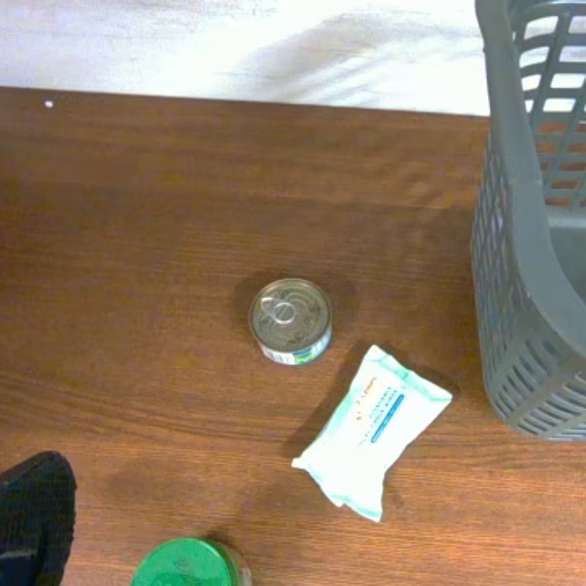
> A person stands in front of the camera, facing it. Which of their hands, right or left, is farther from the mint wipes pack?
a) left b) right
b)
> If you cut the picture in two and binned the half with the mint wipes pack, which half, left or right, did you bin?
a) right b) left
a)
